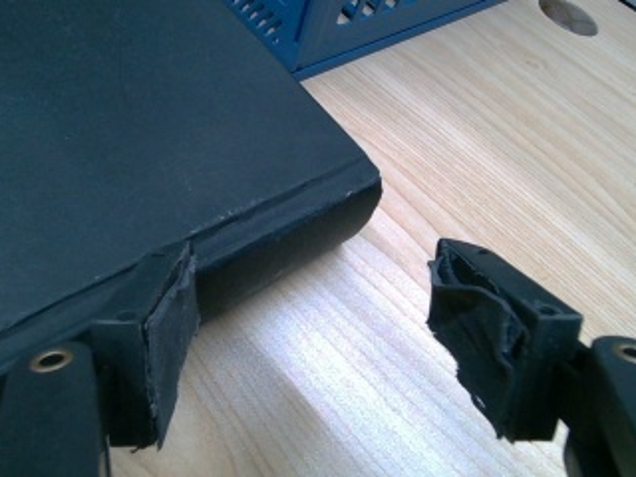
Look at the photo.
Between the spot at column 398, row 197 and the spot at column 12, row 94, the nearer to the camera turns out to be the spot at column 12, row 94.
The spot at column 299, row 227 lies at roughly 5 inches from the camera.
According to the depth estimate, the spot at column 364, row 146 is 8 inches from the camera.
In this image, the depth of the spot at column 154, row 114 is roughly 5 inches.
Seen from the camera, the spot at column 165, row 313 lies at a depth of 3 inches.
